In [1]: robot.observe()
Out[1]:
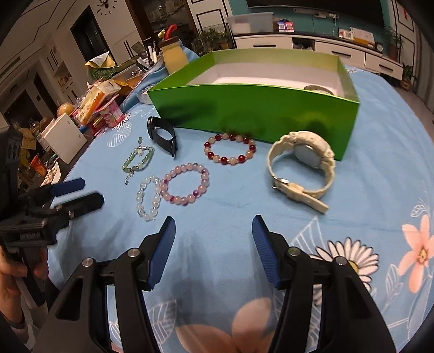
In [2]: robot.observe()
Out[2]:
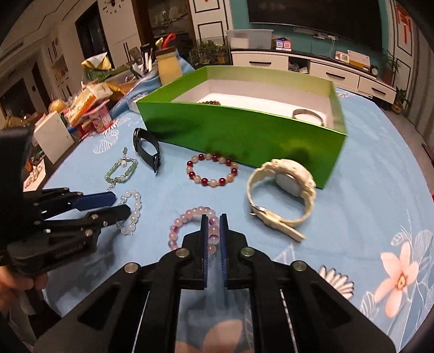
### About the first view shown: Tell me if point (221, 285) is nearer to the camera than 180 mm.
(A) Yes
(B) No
(A) Yes

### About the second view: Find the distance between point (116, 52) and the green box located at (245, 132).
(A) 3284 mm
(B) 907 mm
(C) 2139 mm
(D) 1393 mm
(A) 3284 mm

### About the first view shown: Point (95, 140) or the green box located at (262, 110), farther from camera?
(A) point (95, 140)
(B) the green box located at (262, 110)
(A) point (95, 140)

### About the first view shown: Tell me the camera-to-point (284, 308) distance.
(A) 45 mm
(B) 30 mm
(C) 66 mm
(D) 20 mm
(A) 45 mm

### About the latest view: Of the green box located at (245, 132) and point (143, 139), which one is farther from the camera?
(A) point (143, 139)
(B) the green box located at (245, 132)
(A) point (143, 139)

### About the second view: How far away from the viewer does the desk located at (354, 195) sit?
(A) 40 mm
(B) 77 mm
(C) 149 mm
(C) 149 mm

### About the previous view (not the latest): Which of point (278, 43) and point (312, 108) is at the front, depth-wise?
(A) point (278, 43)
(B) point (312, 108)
(B) point (312, 108)

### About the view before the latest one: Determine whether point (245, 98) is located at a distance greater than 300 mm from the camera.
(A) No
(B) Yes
(A) No

